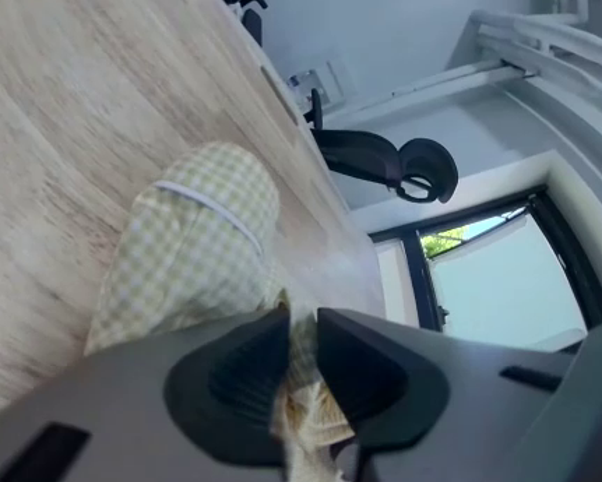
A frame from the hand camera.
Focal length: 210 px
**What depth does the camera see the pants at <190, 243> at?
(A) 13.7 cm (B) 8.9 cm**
(B)

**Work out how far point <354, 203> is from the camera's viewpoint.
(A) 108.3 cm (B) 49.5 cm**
(A)

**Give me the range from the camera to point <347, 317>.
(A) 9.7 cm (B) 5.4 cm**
(A)

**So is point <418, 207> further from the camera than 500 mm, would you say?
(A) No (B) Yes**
(B)

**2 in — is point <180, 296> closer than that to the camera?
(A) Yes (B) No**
(B)

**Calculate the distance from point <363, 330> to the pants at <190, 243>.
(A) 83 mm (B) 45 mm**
(A)

